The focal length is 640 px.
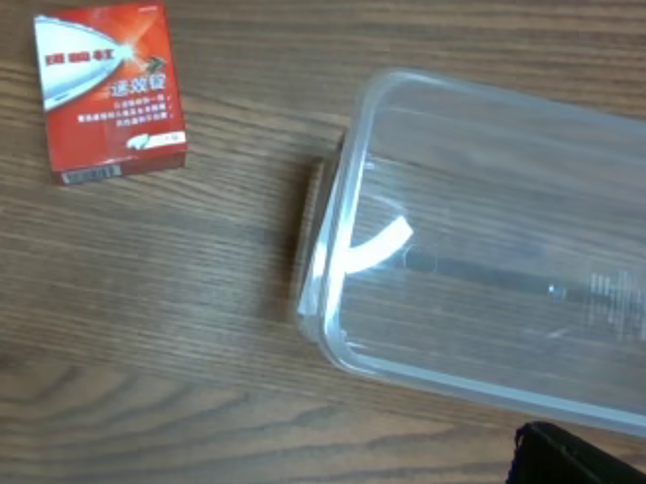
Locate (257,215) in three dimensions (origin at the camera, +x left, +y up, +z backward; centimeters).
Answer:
(3.8, 1.5, -36.0)

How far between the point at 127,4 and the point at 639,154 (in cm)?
26.8

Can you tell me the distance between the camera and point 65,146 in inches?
12.10

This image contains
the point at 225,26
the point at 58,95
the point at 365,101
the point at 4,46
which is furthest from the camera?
the point at 225,26

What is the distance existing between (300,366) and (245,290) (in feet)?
0.17

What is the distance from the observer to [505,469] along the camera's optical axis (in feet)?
1.25

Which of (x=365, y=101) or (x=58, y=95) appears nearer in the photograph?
(x=365, y=101)

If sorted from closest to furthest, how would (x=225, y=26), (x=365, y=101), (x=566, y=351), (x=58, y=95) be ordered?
(x=365, y=101), (x=58, y=95), (x=225, y=26), (x=566, y=351)

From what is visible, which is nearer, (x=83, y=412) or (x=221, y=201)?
(x=83, y=412)

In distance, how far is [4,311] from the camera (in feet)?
1.04

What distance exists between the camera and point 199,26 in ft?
1.19

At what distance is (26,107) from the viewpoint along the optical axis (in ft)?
1.09

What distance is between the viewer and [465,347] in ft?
1.26

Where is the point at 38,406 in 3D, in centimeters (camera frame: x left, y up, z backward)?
(14.8, -8.6, -31.6)

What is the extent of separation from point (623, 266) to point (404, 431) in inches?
6.53

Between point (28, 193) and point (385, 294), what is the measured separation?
20.6 cm

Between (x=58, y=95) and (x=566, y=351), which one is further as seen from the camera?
(x=566, y=351)

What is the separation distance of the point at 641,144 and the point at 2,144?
32.0cm

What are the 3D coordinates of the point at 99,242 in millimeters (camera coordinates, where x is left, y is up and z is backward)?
(122, -1, -334)

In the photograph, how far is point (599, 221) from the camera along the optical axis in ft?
1.36

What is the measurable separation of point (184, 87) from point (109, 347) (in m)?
0.15

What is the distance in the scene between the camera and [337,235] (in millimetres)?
266

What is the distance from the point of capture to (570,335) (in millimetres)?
401
